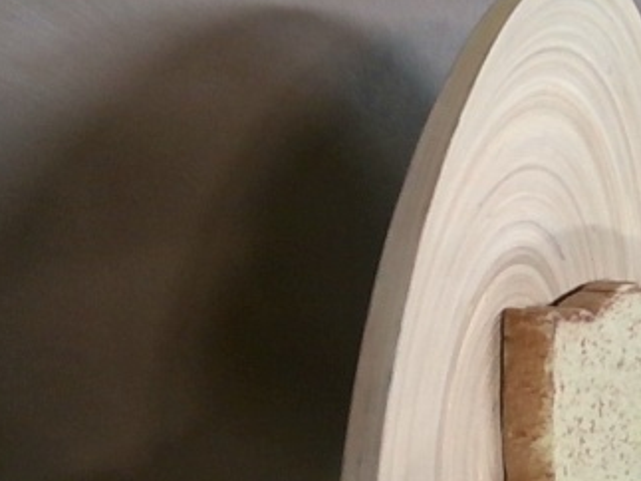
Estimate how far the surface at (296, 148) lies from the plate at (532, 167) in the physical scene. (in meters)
~0.076 m
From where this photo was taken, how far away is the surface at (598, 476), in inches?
I'd say 11.0 in.
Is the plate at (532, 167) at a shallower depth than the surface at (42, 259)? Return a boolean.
false
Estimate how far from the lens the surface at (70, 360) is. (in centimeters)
I'd say 18.3 cm.
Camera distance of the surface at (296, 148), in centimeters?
Close to 24.0 cm.
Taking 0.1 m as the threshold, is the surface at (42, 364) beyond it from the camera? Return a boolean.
true
